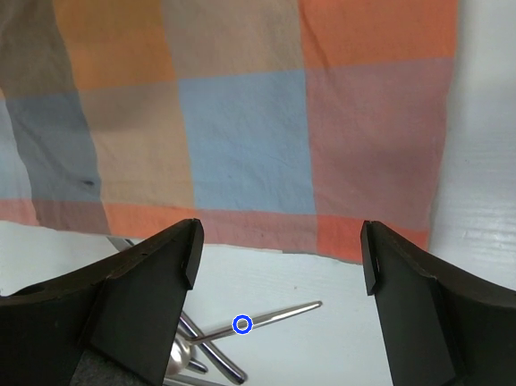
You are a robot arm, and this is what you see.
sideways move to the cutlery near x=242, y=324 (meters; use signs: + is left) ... +0.043
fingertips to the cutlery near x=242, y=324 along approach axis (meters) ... 0.030
